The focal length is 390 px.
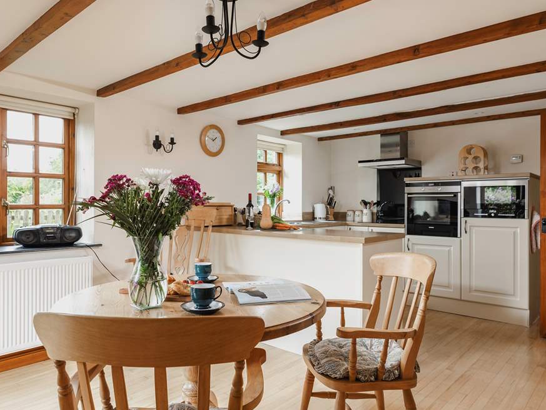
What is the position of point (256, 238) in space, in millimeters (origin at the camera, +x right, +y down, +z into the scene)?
(-150, 293, 3354)

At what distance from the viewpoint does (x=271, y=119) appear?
4393 millimetres

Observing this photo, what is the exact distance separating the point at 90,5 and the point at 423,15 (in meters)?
1.72

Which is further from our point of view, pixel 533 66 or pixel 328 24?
pixel 533 66

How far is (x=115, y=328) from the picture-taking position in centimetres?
77

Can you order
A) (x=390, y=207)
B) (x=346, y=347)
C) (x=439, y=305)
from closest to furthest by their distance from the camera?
(x=346, y=347) < (x=439, y=305) < (x=390, y=207)

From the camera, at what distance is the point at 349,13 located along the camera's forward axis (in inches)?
81.6

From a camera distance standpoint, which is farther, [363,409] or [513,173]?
[513,173]

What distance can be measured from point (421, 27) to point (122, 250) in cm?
292

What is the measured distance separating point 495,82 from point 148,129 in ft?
10.2

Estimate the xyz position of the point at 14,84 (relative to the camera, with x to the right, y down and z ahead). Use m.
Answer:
(-1.95, -0.91, 2.86)

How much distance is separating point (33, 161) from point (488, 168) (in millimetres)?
4885

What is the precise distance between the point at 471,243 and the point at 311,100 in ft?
7.18

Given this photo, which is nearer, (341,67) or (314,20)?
(314,20)

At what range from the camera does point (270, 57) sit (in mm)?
2673

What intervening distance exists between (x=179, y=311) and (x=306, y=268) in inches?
66.3

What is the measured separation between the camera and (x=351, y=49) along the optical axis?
8.35ft

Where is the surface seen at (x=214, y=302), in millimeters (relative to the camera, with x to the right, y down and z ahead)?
(-229, 375, 1494)

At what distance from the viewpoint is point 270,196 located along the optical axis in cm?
501

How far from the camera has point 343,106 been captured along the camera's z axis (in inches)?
153

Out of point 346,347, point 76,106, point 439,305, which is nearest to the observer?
point 346,347

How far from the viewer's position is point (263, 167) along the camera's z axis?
539cm

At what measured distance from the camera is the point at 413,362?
1.49 meters
